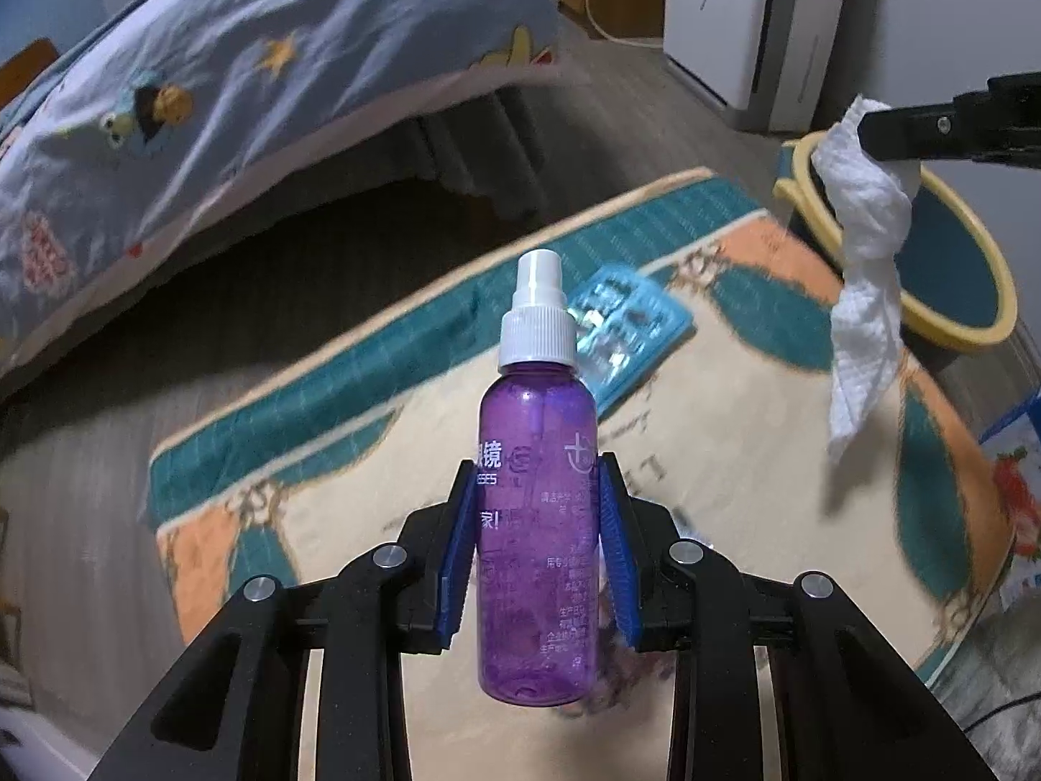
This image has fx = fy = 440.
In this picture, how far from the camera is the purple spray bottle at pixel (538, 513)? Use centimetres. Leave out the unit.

9.9

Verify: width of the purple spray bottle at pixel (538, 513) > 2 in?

no

